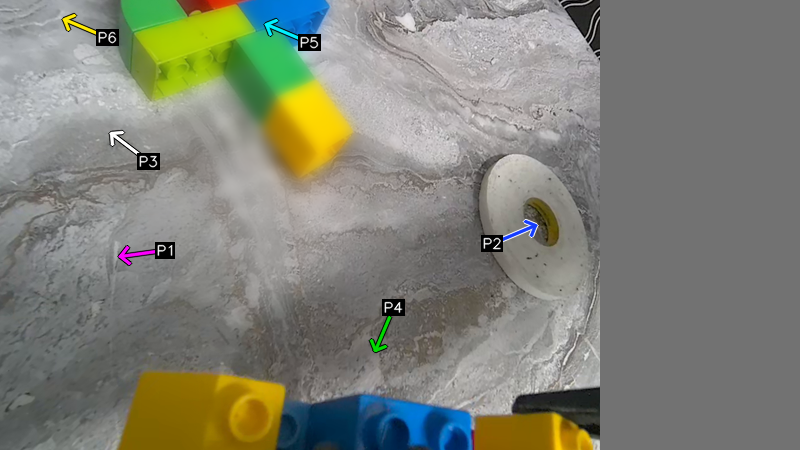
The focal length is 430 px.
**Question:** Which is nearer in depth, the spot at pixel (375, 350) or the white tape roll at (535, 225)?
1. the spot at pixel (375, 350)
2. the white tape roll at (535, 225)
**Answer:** 1

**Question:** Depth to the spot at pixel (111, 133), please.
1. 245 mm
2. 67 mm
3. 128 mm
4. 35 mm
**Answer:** 1

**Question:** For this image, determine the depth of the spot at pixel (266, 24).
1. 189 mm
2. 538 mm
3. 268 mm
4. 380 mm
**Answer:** 3

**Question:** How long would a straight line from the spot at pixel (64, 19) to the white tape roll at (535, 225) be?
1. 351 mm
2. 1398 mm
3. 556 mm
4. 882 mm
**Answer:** 1

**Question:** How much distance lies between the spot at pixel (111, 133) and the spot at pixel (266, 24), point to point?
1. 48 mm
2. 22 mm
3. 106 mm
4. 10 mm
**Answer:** 3

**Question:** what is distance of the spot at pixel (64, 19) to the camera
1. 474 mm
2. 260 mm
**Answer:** 2

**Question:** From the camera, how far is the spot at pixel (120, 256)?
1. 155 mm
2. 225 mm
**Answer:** 2

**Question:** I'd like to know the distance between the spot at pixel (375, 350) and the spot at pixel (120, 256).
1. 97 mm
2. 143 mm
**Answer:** 2

